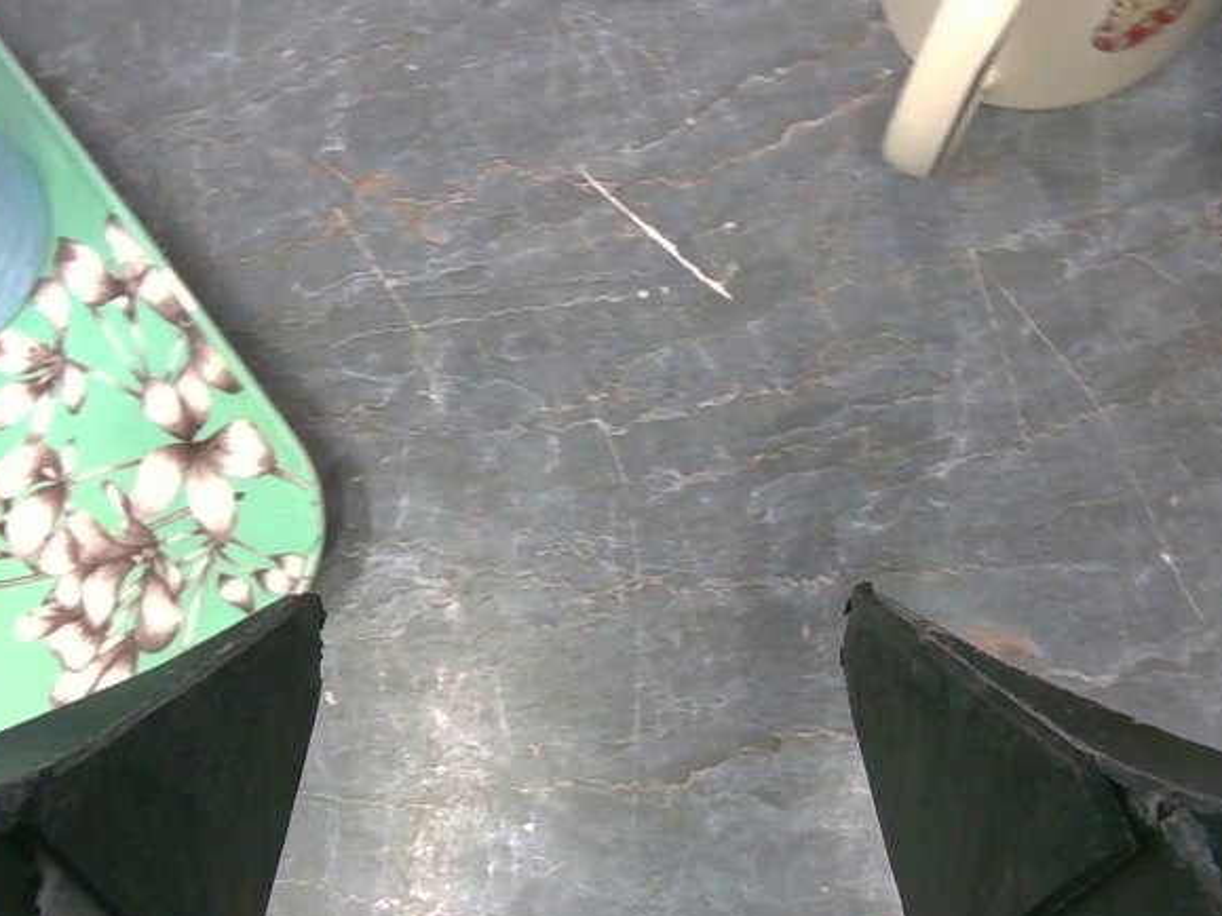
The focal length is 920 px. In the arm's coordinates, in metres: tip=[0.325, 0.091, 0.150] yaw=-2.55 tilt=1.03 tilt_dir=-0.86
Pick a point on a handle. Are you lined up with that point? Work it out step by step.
Handle: at (946, 85)
Where the gripper would land if lowered vertically: (677, 621)
Error right in the image ≈ 0.072 m
Error up in the image ≈ 0.119 m
Image right, in the arm's axes = (cos(yaw), sin(yaw)) = (cos(-2.55), sin(-2.55)) = (-0.830, -0.558)
Image up, in the arm's axes = (-sin(yaw), cos(yaw)) = (0.558, -0.830)
Move = error right × image right + error up × image up = 0.072 × (-0.830, -0.558) + 0.119 × (0.558, -0.830) = (0.007, -0.139) m
New position = tip + move = (0.325, 0.091) + (0.007, -0.139) = (0.332, -0.048) m
Length of the move = √(0.007² + (-0.139)²) = 0.139 m
Lined up (within 0.02 m)? 0.139 ≥ 0.02, so no
